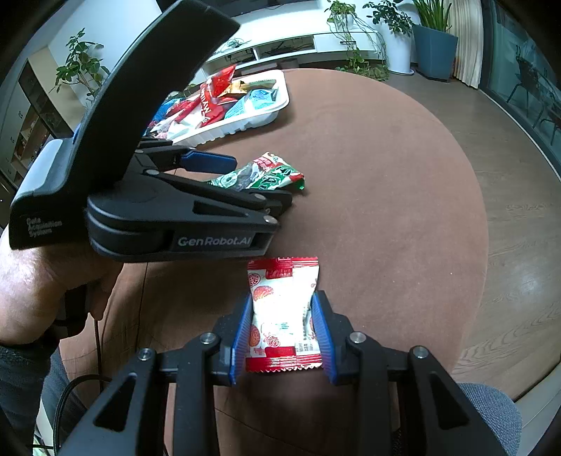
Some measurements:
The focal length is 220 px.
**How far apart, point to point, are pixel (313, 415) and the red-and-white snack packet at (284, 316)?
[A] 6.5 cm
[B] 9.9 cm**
A

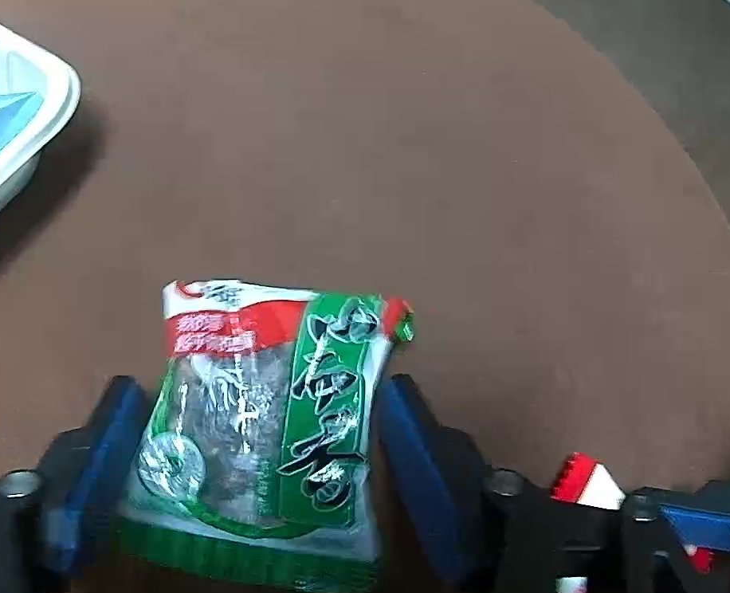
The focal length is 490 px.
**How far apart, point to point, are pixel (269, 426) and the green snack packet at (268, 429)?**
0.1 cm.

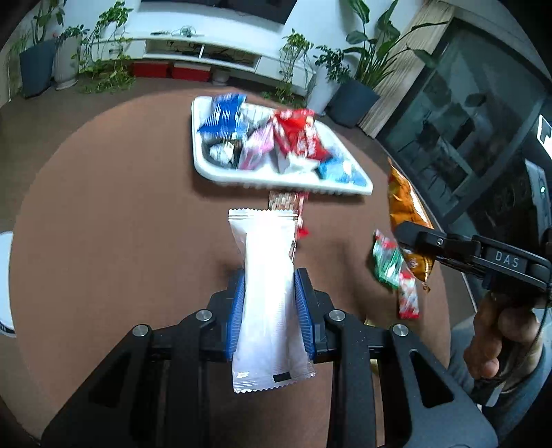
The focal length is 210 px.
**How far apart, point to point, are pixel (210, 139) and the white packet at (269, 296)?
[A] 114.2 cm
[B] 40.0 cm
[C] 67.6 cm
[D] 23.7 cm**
D

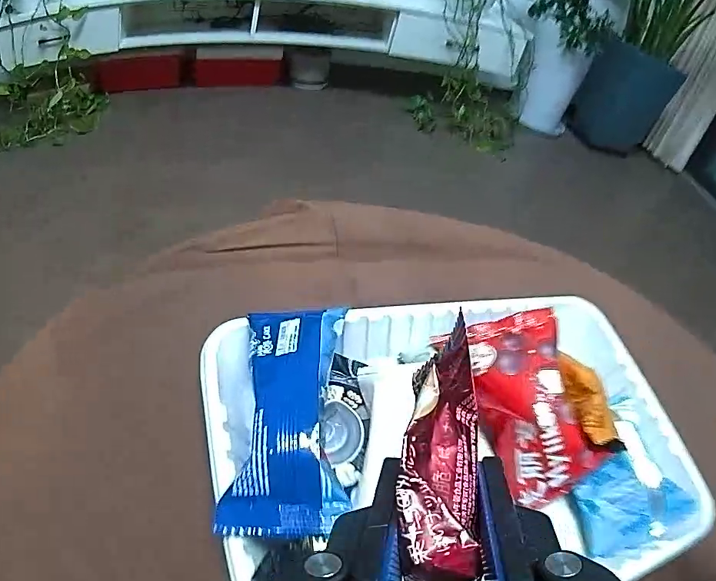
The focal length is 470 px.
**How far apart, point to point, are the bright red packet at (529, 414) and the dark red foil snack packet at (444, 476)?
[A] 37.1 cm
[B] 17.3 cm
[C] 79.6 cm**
B

